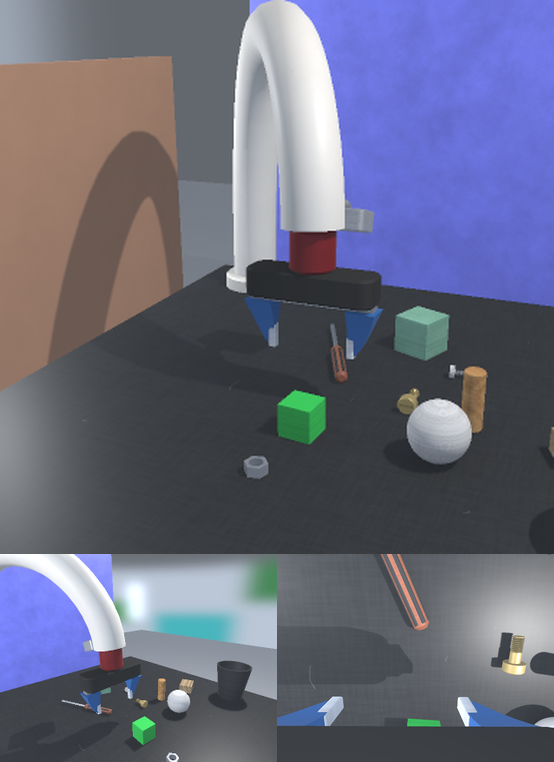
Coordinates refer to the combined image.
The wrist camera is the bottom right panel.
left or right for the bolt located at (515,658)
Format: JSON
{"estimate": "right"}

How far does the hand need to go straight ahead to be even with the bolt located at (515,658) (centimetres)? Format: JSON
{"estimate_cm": 4.1}

